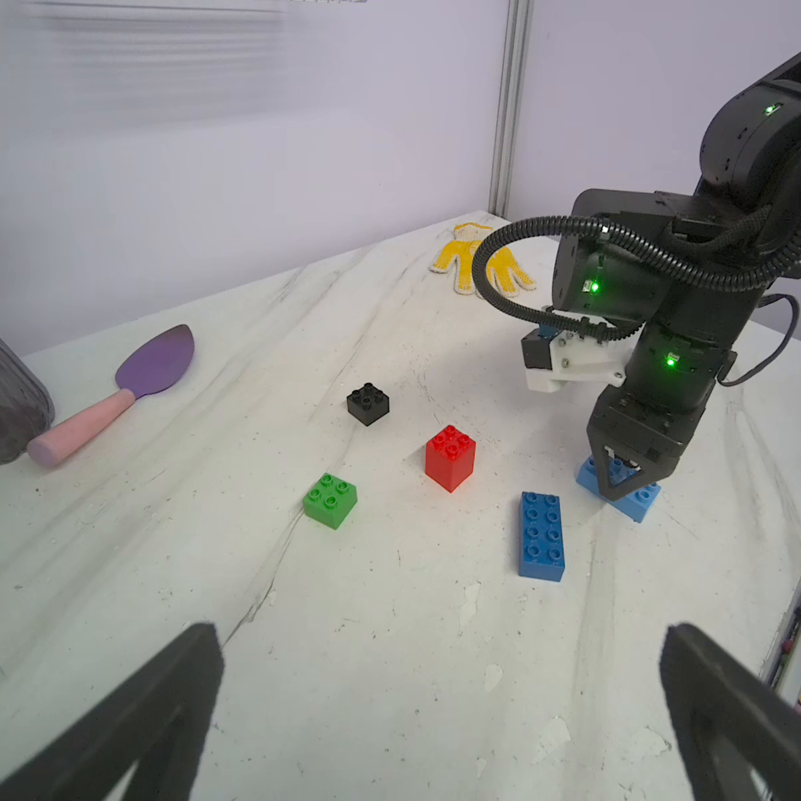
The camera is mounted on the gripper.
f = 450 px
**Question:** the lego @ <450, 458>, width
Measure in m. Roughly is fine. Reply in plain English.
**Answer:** For the lego @ <450, 458>, the width is 0.05 m.

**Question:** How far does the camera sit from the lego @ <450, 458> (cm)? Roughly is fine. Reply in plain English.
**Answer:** The distance from the camera to the lego @ <450, 458> is 39 cm.

